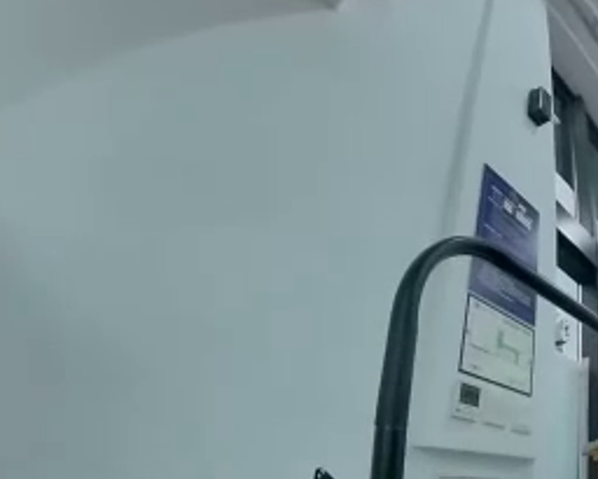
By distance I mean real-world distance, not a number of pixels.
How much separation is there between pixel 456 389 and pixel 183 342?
553 mm

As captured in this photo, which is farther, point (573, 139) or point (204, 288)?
point (573, 139)

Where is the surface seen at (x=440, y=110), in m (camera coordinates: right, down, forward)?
(0.391, -0.411, 1.047)

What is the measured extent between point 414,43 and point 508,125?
0.443m

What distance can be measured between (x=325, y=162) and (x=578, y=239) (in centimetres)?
169.2

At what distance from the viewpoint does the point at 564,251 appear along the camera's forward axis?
1.630 metres

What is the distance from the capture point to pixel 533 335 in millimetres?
832

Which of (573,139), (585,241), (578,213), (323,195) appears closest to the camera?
(323,195)

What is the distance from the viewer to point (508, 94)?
1268mm

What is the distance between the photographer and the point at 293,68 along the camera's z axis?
2.854 ft

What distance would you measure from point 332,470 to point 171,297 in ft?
1.317

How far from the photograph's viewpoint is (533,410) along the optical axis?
0.727m

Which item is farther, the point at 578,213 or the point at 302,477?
the point at 578,213

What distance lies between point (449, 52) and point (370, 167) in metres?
0.700

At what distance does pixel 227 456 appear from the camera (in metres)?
0.537

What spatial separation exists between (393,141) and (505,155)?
0.478 meters

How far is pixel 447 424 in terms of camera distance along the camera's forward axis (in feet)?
2.093

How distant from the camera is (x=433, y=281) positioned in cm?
79.0

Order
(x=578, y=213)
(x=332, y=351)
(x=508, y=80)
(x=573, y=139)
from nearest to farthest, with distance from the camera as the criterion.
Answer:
(x=332, y=351)
(x=508, y=80)
(x=578, y=213)
(x=573, y=139)

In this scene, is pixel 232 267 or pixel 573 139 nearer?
pixel 232 267

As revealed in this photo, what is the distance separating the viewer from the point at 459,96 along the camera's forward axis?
1.120 m

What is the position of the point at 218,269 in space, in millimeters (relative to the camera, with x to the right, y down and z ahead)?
(-136, 48, 651)

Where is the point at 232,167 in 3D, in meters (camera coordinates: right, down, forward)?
(-0.124, -0.133, 0.727)
